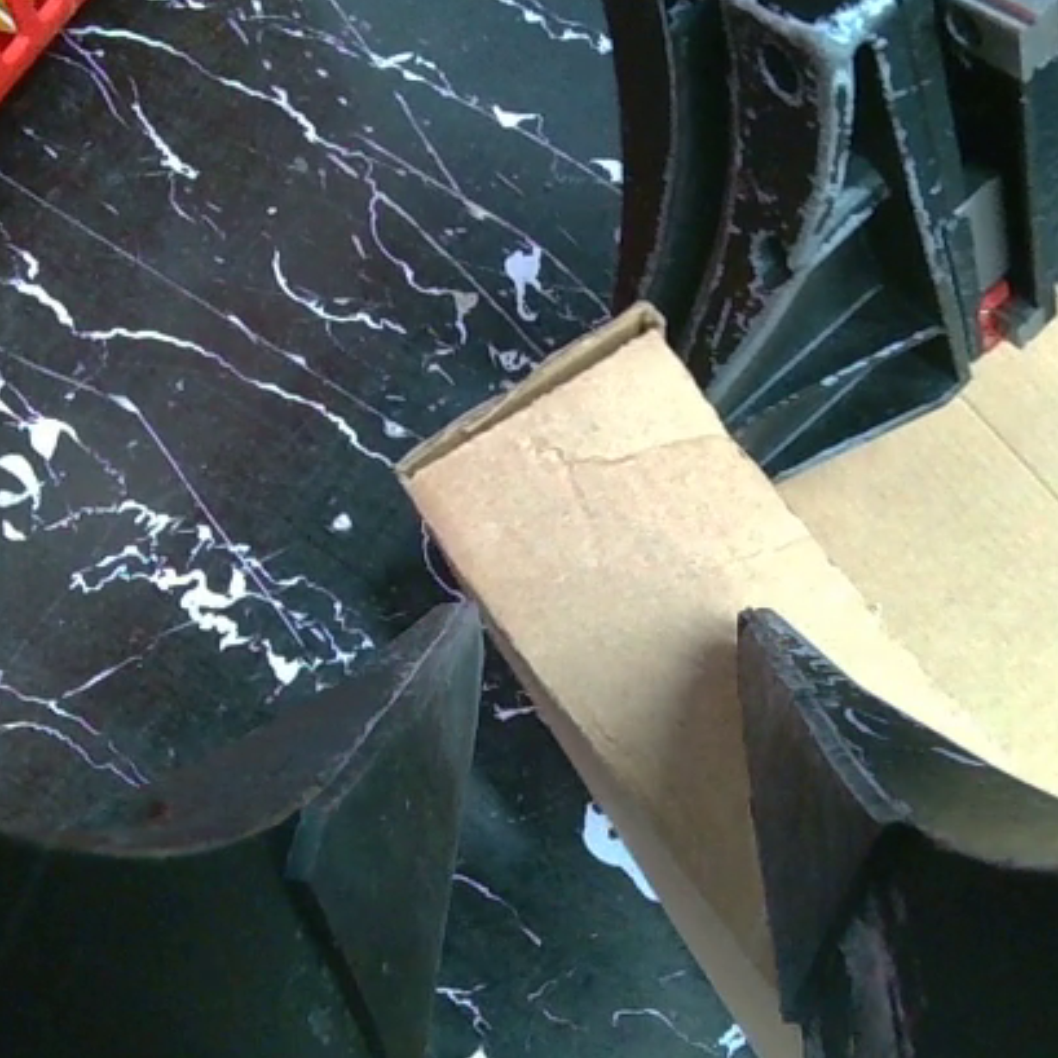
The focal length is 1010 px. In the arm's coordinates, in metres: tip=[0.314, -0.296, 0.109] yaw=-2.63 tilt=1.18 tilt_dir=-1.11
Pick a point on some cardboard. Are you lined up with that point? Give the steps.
Cardboard: at (1054, 565)
Where the gripper would land if lowered straight down: (602, 636)
Gap right in the picture ≈ 0.123 m
Gap up in the picture ≈ 0.038 m
Picture right, in the arm's axes = (cos(yaw), sin(yaw)) = (cos(-2.63), sin(-2.63)) = (-0.872, -0.490)
Picture up, in the arm's axes = (-sin(yaw), cos(yaw)) = (0.490, -0.872)
Move = gap right × picture right + gap up × picture up = 0.123 × (-0.872, -0.490) + 0.038 × (0.490, -0.872) = (-0.089, -0.093) m
Target = tip + move = (0.314, -0.296) + (-0.089, -0.093) = (0.225, -0.389) m
Distance to move = √((-0.089)² + (-0.093)²) = 0.129 m
Lined up (within 0.02 m)? 0.129 ≥ 0.02, so no
